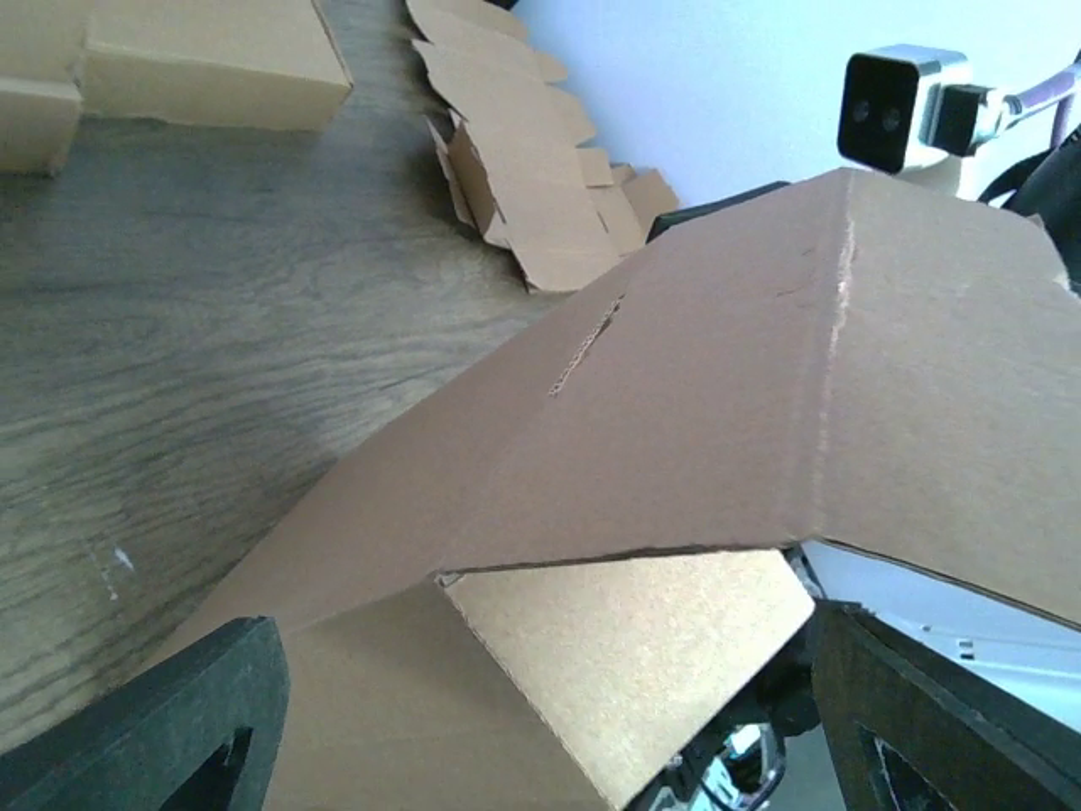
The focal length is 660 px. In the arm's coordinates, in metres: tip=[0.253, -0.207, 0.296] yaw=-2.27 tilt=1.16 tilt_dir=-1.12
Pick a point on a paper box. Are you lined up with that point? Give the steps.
Paper box: pixel (838, 359)
Where the gripper would land if lowered straight down: (78, 762)
Gap right in the image ≈ 0.034 m
Gap up in the image ≈ 0.048 m
Image right, in the arm's axes = (cos(yaw), sin(yaw)) = (cos(-2.27), sin(-2.27)) = (-0.644, -0.765)
Image up, in the arm's axes = (-sin(yaw), cos(yaw)) = (0.765, -0.644)
Move = gap right × image right + gap up × image up = 0.034 × (-0.644, -0.765) + 0.048 × (0.765, -0.644) = (0.015, -0.057) m
Target = tip + move = (0.253, -0.207) + (0.015, -0.057) = (0.268, -0.264) m
Distance to move = √(0.015² + (-0.057)²) = 0.059 m
Lined up (within 0.02 m)? 0.059 ≥ 0.02, so no
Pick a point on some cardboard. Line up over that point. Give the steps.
Cardboard: pixel (239, 63)
Where the gripper would land if lowered straight down: (78, 762)
Gap right in the image ≈ -0.049 m (as if seen from straight overhead; perspective puts the point's pixel right of the landing spot)
Gap up in the image ≈ 0.378 m
Image right, in the arm's axes = (cos(yaw), sin(yaw)) = (cos(-2.27), sin(-2.27)) = (-0.644, -0.765)
Image up, in the arm's axes = (-sin(yaw), cos(yaw)) = (0.765, -0.644)
Move = gap right × image right + gap up × image up = -0.049 × (-0.644, -0.765) + 0.378 × (0.765, -0.644) = (0.321, -0.206) m
Target = tip + move = (0.253, -0.207) + (0.321, -0.206) = (0.574, -0.413) m
Distance to move = √(0.321² + (-0.206)²) = 0.381 m
Lined up to begin with (within 0.02 m)? 0.381 ≥ 0.02, so no
